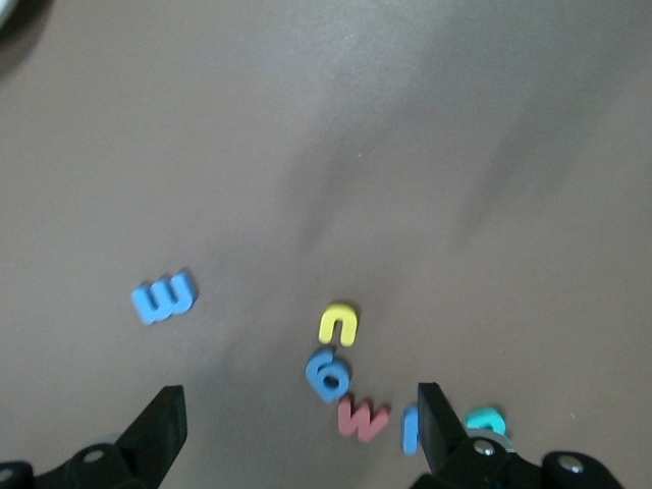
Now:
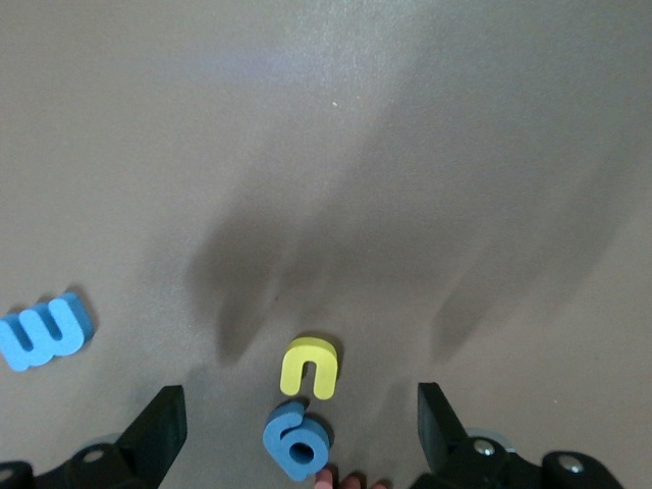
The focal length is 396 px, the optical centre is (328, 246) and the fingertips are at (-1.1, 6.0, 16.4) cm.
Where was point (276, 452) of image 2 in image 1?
[314, 382]
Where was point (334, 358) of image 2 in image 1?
[355, 318]
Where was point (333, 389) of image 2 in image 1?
[353, 340]
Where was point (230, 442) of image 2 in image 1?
[282, 376]
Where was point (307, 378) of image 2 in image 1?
[336, 331]
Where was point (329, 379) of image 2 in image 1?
[351, 333]
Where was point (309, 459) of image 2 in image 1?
[335, 387]
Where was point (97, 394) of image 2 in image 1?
[195, 341]
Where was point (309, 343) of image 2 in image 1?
[338, 308]
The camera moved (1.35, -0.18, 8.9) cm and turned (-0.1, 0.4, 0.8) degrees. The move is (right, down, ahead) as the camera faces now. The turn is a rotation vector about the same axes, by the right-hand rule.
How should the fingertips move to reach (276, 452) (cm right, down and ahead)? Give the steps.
Match in image 1: (314, 382)
Lens distortion: small
Corrected for the turn = (314, 382) rotated by (0.1, -0.4, -0.8) degrees = (313, 381)
Parallax in y = 381 - 452 = -71 px
Pixels from centre = 381 - 246 = 135 px
Depth = (focal length × move down - pixels from centre × move ahead) / parallax = (396 × (-0.18) - 135 × 8.9) / (-71) = (-71.28 - 1201.5) / (-71) = -1272.78 / (-71) = 17.9 cm
Right of the camera = (x - centre x) × depth / focal length = (276 - 328) × 17.9 / 396 = -2.4 cm
Down from the camera = (y - centre y) × depth / focal length = (452 - 246) × 17.9 / 396 = 9.3 cm
From the fingertips = (right, down, depth) - fingertips = (-2.4, 9.3, 17.9) - (-1.1, 6.0, 16.4) = (-1.3, 3.3, 1.5) cm
Would the fingertips close on that exact spot? no
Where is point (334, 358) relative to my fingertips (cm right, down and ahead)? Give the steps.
Match in image 1: (355, 318)
Lens distortion: small
Corrected for the turn = (355, 318) rotated by (0.1, -0.4, -0.8) degrees = (353, 317)
Parallax in y = 317 - 358 = -41 px
Pixels from centre = 317 - 246 = 71 px
Depth = (focal length × move down - pixels from centre × move ahead) / parallax = (396 × (-0.18) - 71 × 8.9) / (-41) = (-71.28 - 631.9) / (-41) = -703.18 / (-41) = 17.2 cm
Right of the camera = (x - centre x) × depth / focal length = (334 - 328) × 17.2 / 396 = 0.3 cm
Down from the camera = (y - centre y) × depth / focal length = (358 - 246) × 17.2 / 396 = 4.9 cm
From the fingertips = (right, down, depth) - fingertips = (0.3, 4.9, 17.2) - (-1.1, 6.0, 16.4) = (1.4, -1.1, 0.8) cm
Would the fingertips close on that exact spot? maybe
